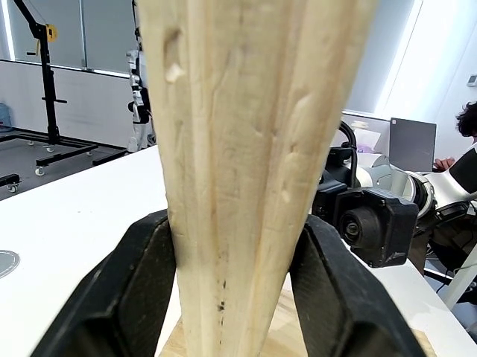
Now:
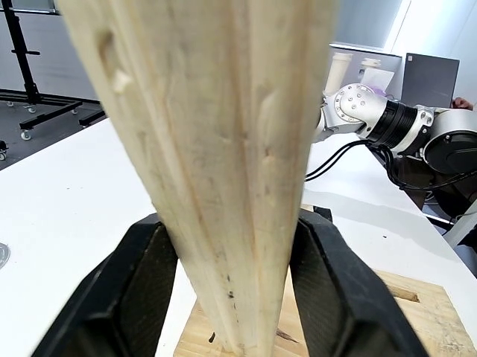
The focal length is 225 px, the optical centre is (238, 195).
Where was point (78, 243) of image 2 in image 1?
[79, 258]
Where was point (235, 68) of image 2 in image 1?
moved
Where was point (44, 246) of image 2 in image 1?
[48, 258]
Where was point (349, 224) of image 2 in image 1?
hidden
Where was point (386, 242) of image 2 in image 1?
hidden
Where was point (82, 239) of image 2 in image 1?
[83, 255]
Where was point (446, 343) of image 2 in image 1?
out of view
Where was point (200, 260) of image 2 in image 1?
on the gripper
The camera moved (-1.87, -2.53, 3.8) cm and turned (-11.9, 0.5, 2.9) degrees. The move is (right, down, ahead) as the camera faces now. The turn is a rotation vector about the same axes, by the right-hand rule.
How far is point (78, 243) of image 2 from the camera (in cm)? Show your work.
Same point in image 1: (79, 258)
Lens distortion: small
Corrected for the turn = (79, 258) rotated by (11.9, -0.5, -2.9) degrees = (84, 218)
Parallax in y = 218 - 243 = -25 px
Pixels from centre = 218 - 195 = 23 px
Depth = (focal length · move down - pixels from centre · move ahead) / parallax = (225 · (-2.53) - 23 · 3.8) / (-25) = (-569.25 - 87.4) / (-25) = -656.65 / (-25) = 26.3 cm
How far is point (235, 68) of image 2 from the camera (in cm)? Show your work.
Same point in image 1: it moved, so can't triangulate
Depth by eye ≈ 4.1 cm
